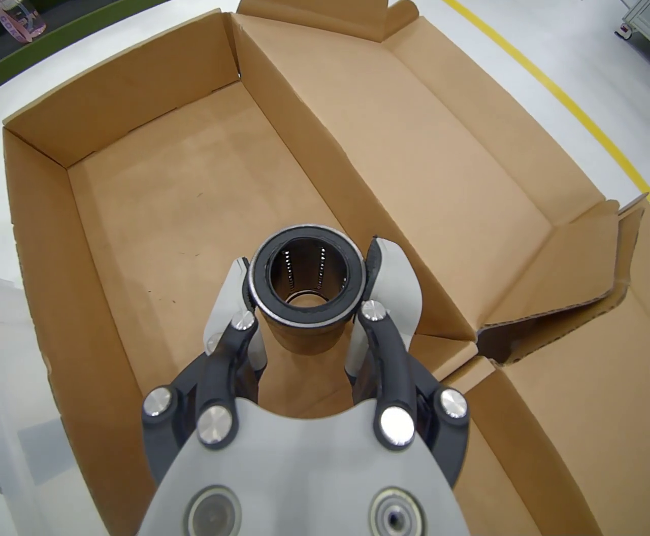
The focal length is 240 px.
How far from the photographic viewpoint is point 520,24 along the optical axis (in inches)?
47.25

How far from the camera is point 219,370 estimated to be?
7.0 centimetres

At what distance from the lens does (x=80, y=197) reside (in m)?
0.22

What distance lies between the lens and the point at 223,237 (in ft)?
0.68

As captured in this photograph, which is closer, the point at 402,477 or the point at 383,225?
the point at 402,477

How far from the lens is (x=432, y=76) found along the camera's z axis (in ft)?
0.89

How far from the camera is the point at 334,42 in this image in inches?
9.27

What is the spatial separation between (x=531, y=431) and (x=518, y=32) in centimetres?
197.8

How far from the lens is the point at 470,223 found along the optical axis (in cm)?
16.5

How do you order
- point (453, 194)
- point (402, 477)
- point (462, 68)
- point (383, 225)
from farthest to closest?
point (462, 68) → point (453, 194) → point (383, 225) → point (402, 477)

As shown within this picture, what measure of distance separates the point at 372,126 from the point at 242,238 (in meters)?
0.14

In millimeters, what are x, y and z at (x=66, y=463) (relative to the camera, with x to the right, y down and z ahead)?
(-193, 161, 165)

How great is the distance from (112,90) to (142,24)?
0.615 ft

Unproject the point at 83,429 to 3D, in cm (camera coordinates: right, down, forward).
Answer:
(-12.5, 9.3, 12.0)

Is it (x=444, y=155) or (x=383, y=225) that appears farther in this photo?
(x=444, y=155)

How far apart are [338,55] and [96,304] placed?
0.988 ft

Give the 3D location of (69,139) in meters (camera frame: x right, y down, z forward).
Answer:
(-0.225, -0.108, 0.207)

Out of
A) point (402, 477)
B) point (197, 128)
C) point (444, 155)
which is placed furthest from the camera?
point (197, 128)

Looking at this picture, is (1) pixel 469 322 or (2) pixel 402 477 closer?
(2) pixel 402 477

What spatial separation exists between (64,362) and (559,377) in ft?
0.93

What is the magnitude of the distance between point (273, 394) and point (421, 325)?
0.12m

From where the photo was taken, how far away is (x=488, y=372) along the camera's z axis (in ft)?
0.38

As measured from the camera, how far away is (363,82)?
0.21 metres
